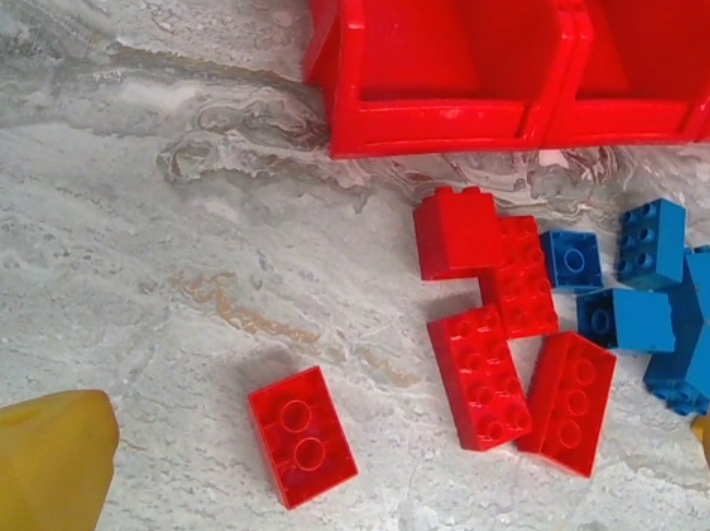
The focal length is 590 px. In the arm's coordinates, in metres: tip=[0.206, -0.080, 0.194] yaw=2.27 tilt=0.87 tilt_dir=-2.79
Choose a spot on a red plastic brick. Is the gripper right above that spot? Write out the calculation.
Red plastic brick: at (306, 453)
Spot straight below the gripper: (254, 420)
Error right in the image ≈ 0.022 m
Error up in the image ≈ -0.012 m
Image right, in the arm's axes = (cos(yaw), sin(yaw)) = (cos(2.27), sin(2.27)) = (-0.644, 0.765)
Image up, in the arm's axes = (-sin(yaw), cos(yaw)) = (-0.765, -0.644)
Move = error right × image right + error up × image up = 0.022 × (-0.644, 0.765) + (-0.012) × (-0.765, -0.644) = (-0.005, 0.025) m
New position = tip + move = (0.206, -0.080) + (-0.005, 0.025) = (0.201, -0.055) m
Length of the move = √((-0.005)² + 0.025²) = 0.025 m
Lined up (within 0.02 m)? 0.025 ≥ 0.02, so no
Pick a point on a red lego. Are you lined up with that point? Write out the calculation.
Red lego: at (574, 368)
Spot straight below the gripper: (254, 420)
Error right in the image ≈ 0.158 m
Error up in the image ≈ 0.025 m
Image right, in the arm's axes = (cos(yaw), sin(yaw)) = (cos(2.27), sin(2.27)) = (-0.644, 0.765)
Image up, in the arm's axes = (-sin(yaw), cos(yaw)) = (-0.765, -0.644)
Move = error right × image right + error up × image up = 0.158 × (-0.644, 0.765) + 0.025 × (-0.765, -0.644) = (-0.121, 0.105) m
New position = tip + move = (0.206, -0.080) + (-0.121, 0.105) = (0.085, 0.025) m
Length of the move = √((-0.121)² + 0.105²) = 0.160 m
Lined up (within 0.02 m)? 0.160 ≥ 0.02, so no
